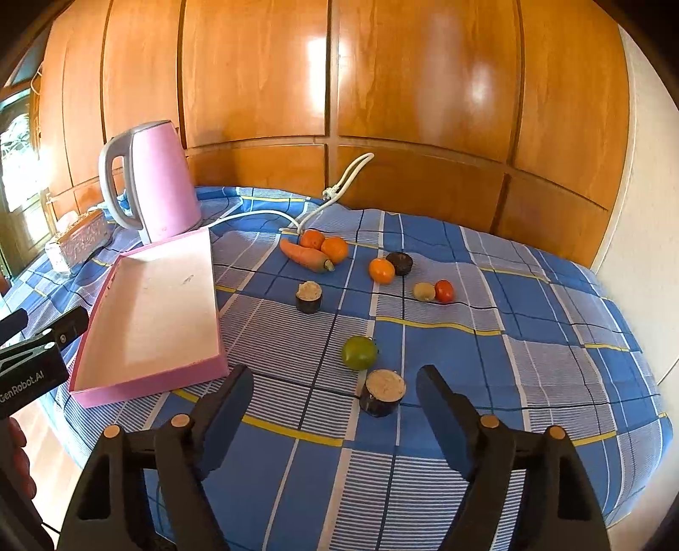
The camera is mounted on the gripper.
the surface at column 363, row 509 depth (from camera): 0.136m.
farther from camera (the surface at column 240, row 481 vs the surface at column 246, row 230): The surface at column 246, row 230.
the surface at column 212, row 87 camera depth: 0.402m.
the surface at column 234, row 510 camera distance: 0.129m.
